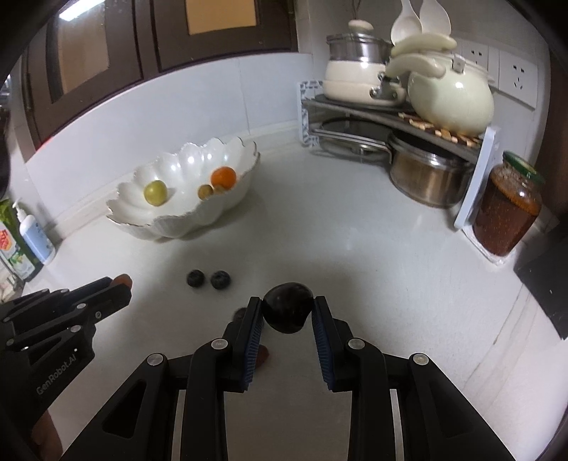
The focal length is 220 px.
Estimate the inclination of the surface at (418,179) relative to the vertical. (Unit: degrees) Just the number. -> 5
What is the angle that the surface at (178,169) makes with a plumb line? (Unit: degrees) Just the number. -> 41
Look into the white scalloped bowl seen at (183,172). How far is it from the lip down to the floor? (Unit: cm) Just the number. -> 6.0
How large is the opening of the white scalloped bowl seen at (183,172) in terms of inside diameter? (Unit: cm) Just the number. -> 27.1
